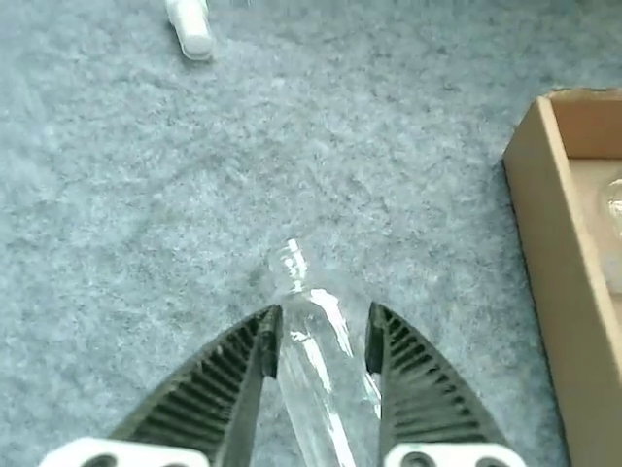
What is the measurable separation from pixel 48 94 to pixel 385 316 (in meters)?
0.211

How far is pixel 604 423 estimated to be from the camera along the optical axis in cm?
14.1

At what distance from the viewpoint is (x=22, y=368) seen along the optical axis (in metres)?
0.169

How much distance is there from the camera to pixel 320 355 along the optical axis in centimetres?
17.4

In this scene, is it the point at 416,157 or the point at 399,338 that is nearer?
the point at 399,338

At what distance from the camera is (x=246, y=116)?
0.737 feet

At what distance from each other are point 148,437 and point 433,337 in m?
0.130

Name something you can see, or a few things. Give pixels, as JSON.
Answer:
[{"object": "clear topless bottle", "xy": [321, 364]}]

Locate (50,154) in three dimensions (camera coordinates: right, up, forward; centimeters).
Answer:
(-13.0, 3.8, 21.1)

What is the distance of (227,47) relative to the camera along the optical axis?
245mm

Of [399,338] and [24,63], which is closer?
[399,338]

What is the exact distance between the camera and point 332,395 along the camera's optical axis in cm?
16.9

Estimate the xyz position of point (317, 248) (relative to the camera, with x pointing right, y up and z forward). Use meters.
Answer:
(-0.002, -0.007, 0.195)

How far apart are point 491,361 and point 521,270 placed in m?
0.044

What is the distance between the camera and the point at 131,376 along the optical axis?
16.9cm

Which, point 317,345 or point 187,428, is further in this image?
point 317,345

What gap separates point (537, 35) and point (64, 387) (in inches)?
11.73

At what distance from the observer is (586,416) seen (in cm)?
15.0
